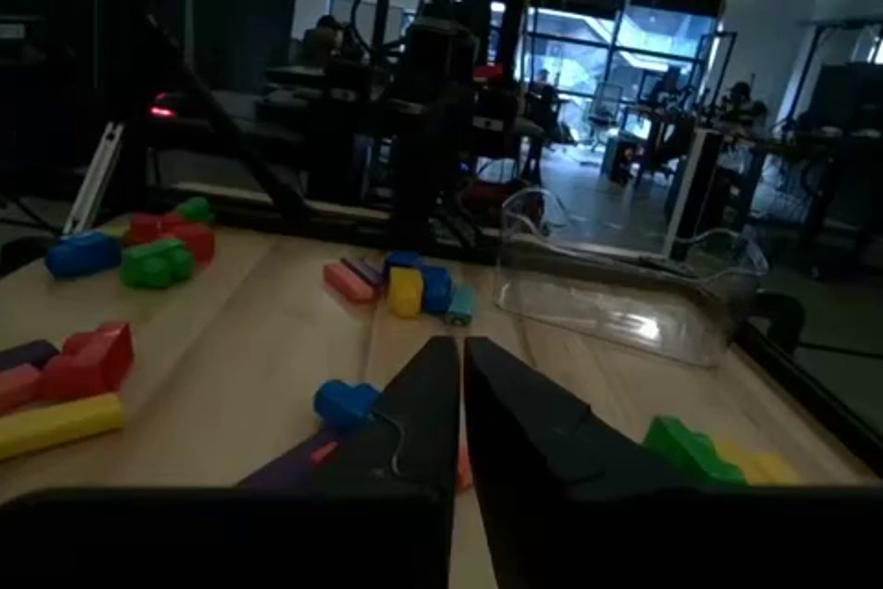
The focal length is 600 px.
<question>If the gripper wants to steer clear of the red block near (87,374), which way should it move laterally?</question>
<answer>Right</answer>
<question>Which horizontal side of the yellow block near (28,431) does the robot's hand occupy in the photo?</question>
<answer>Right</answer>
<question>Would a 540 mm advance of the gripper push its fingertips past the spot where they're even with the red block near (87,374)?</question>
<answer>Yes</answer>
